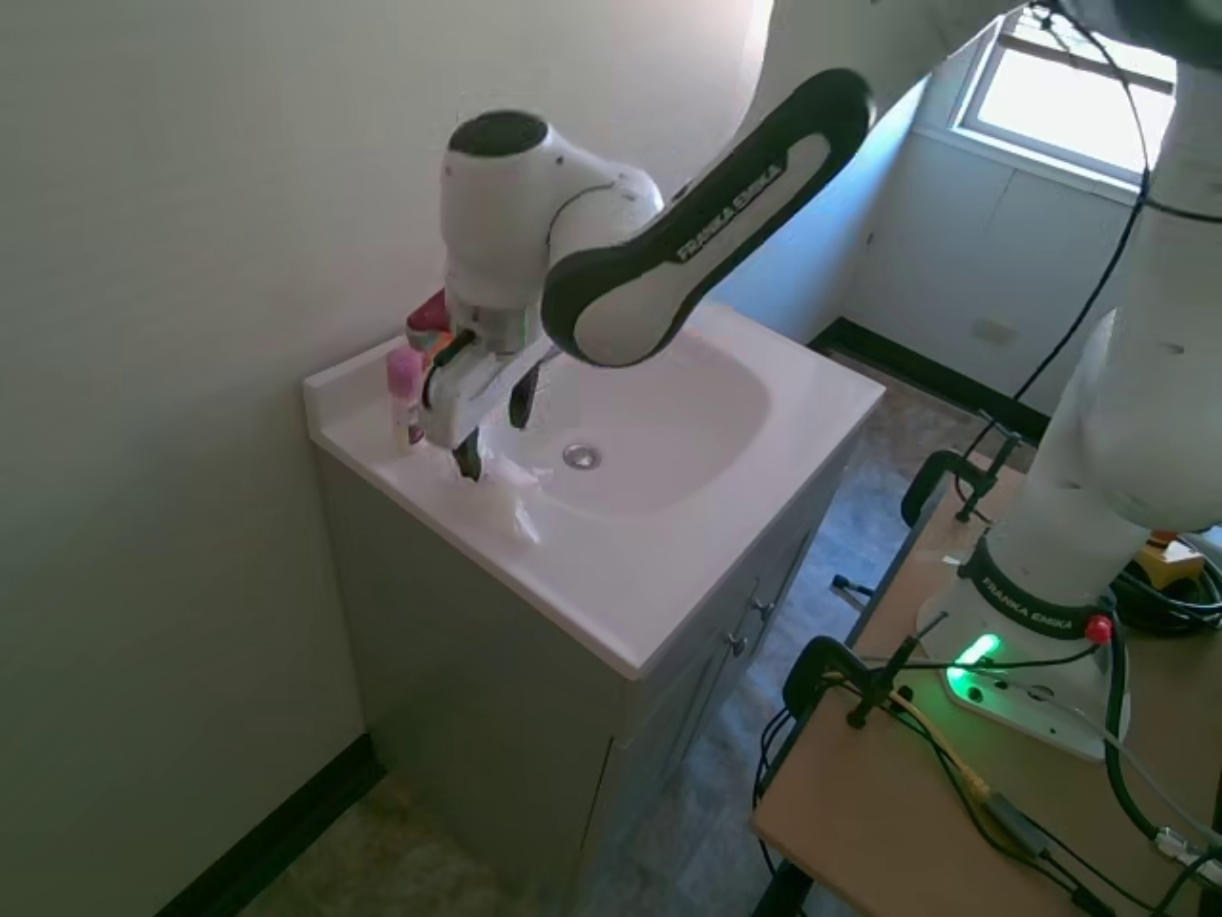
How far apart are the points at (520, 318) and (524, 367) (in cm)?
11.0
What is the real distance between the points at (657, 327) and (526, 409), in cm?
30.6
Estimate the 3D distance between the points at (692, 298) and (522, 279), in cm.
15.1
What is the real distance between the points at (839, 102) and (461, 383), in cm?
34.4
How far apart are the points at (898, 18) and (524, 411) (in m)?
0.489
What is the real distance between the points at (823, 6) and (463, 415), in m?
0.397
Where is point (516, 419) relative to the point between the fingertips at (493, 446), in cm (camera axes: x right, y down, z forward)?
2.2, -2.9, 1.8
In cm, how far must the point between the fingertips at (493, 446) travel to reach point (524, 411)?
4.9
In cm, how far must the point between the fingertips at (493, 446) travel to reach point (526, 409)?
5.2
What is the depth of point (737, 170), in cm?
46.3
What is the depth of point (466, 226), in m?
0.555
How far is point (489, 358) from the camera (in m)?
0.646
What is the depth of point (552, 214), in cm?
56.9
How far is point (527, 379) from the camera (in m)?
0.767
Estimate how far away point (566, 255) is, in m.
0.530
